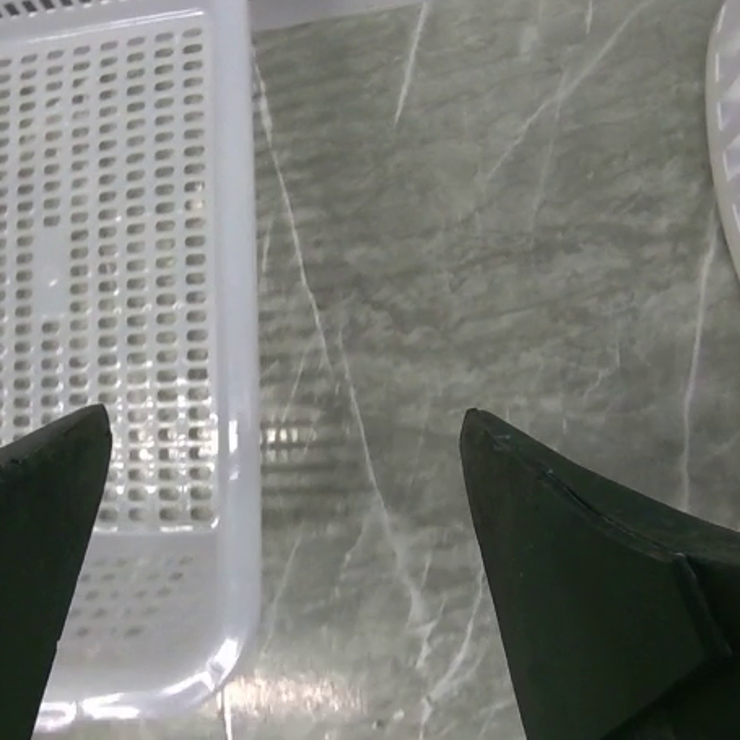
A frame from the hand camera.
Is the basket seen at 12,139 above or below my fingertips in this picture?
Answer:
Above
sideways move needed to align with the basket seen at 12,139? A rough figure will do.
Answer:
Left: 16cm
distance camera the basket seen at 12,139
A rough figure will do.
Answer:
35cm
